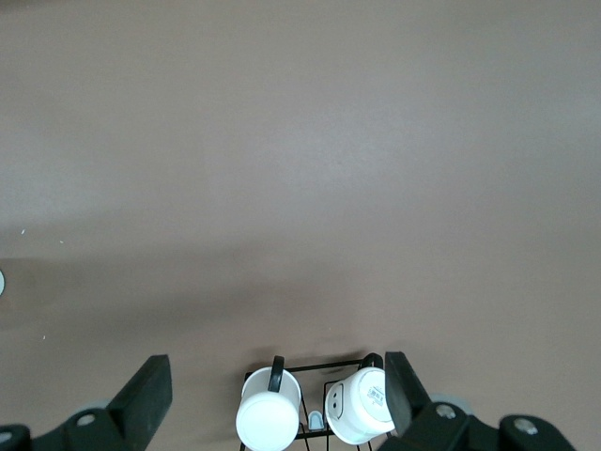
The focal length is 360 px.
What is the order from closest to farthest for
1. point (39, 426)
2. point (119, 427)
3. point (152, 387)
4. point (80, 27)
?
point (119, 427), point (152, 387), point (80, 27), point (39, 426)

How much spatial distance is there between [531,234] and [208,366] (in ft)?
2.016

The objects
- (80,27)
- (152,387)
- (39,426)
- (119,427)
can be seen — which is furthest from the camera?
(39,426)

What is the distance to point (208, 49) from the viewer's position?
1.920 feet

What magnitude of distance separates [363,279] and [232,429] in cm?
36.4

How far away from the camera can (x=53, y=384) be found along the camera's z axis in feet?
2.082

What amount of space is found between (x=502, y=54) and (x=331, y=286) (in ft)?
1.583

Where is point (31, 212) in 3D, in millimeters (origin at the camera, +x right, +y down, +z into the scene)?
(-454, -24, 602)

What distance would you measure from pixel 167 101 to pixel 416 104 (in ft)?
1.350

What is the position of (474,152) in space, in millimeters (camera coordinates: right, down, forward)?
(293, -127, 616)

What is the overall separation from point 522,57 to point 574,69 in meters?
0.091

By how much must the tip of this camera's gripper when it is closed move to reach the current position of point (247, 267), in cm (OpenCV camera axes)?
(-8.4, 1.0, 46.1)

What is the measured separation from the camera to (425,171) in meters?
0.618

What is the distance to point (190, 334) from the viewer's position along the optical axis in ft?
2.081

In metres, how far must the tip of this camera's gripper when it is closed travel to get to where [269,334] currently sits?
0.495

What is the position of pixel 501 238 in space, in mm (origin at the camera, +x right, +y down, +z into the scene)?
(349, 20, 633)

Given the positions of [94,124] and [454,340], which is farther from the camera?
[454,340]

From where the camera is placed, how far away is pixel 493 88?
606 mm

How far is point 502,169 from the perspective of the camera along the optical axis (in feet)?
2.038

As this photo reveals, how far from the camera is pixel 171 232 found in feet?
2.017

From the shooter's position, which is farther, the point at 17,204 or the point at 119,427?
the point at 17,204

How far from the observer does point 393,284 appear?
636 mm

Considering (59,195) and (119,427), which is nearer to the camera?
(119,427)

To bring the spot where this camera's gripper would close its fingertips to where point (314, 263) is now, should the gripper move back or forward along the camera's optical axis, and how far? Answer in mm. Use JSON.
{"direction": "forward", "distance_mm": 464}

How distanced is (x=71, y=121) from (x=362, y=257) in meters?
0.533

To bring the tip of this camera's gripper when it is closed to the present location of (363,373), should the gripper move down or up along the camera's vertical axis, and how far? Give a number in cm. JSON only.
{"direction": "down", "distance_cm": 14.4}

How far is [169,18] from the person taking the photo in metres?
0.578
